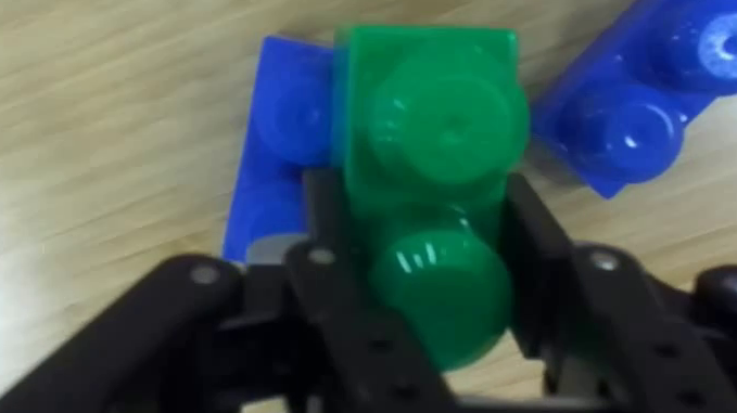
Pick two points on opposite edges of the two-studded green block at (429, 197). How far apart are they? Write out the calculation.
True size ≈ 3.0 cm
Endpoints: (347, 197), (502, 197)
Size in the image = 502 - 347 = 155 px
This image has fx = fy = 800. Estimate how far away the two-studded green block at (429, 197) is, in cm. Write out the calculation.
Depth = focal length · true size / size in the image = 800 · 3.0 / 155 = 15.5 cm
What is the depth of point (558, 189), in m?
0.247
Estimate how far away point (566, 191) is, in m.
0.247
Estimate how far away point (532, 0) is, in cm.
24.0
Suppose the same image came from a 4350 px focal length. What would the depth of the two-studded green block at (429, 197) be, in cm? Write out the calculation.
Depth = focal length · true size / size in the image = 4350 · 3.0 / 155 = 84.2 cm
